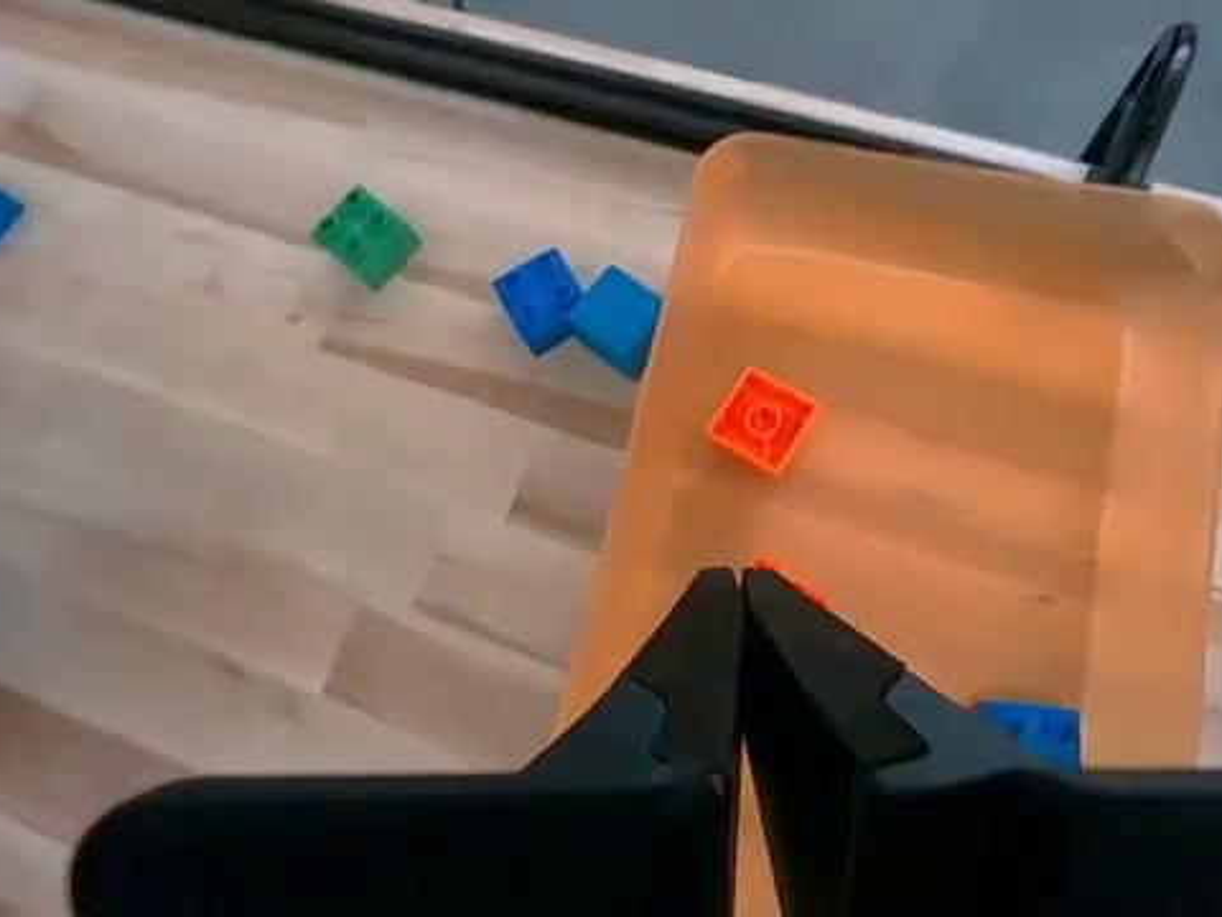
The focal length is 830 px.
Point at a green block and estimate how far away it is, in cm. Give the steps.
Location: (365, 233)
Endpoints: (337, 210), (400, 265)
Apparent size = √((400 − 337)² + (265 − 210)²) = 84 px
Physical size ≈ 3.6 cm
Distance from the camera = focal length × physical size / apparent size = 830 × 3.6 / 84 = 35.6 cm
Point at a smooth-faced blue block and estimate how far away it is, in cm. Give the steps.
Location: (614, 314)
Endpoints: (583, 294), (650, 341)
Apparent size = √((650 − 583)² + (341 − 294)²) = 82 px
Physical size ≈ 3.3 cm
Distance from the camera = focal length × physical size / apparent size = 830 × 3.3 / 82 = 33.4 cm
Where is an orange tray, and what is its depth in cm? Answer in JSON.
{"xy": [989, 306], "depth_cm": 34.4}
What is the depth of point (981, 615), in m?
0.314
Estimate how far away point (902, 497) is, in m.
0.328
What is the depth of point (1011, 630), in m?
0.311
